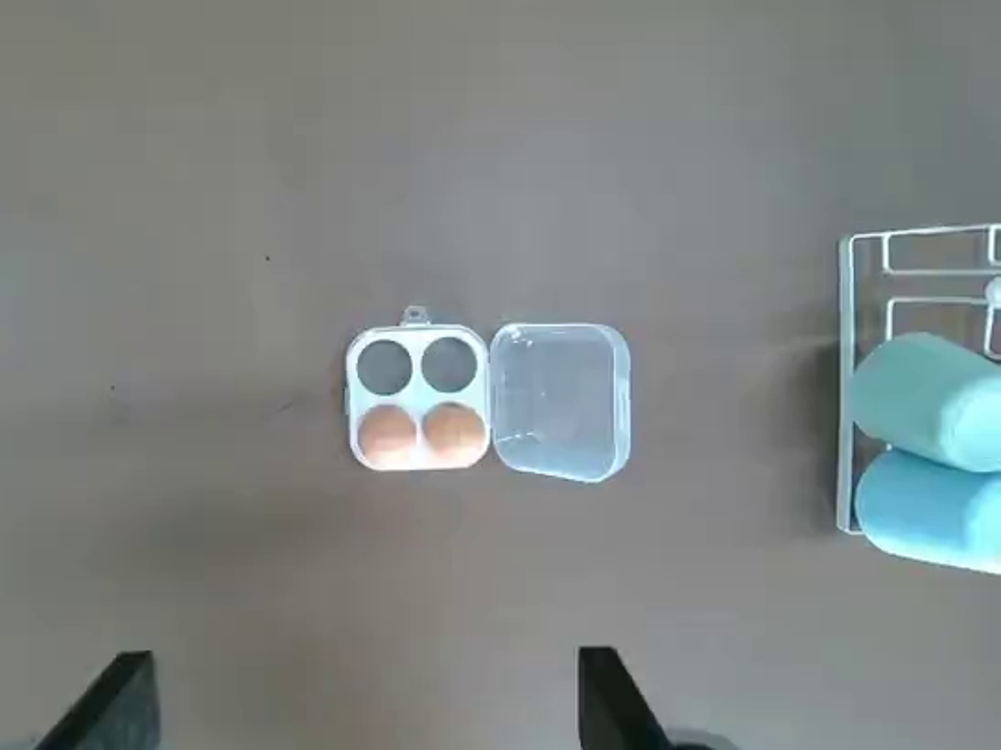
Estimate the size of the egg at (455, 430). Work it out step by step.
Real span ≈ 4.3 cm
Edge pixels: (455, 404), (455, 465)
Span in the image = 465 − 404 = 61 px
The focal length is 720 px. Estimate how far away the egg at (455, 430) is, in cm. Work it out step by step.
Depth = focal length × real span / span in the image = 720 × 4.3 / 61 = 50.8 cm
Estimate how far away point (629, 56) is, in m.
0.51
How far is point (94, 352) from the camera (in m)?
0.54
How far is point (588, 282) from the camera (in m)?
0.54
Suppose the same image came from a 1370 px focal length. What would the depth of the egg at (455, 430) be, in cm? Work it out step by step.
Depth = focal length × real span / span in the image = 1370 × 4.3 / 61 = 96.6 cm
